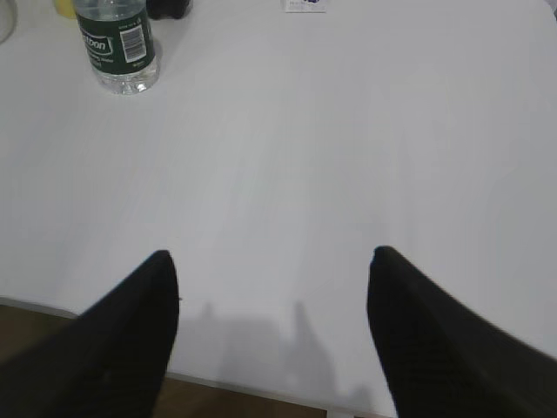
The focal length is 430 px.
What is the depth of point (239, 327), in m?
0.277
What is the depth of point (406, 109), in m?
0.407
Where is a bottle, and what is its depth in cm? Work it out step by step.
Pixel: (115, 26)
Edges: (87, 50), (151, 38)
Size in the image = √((151 - 87)² + (50 - 38)²) = 65 px
Physical size ≈ 5.3 cm
Depth = focal length × physical size / size in the image = 430 × 5.3 / 65 = 35.1 cm
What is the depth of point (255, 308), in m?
0.285
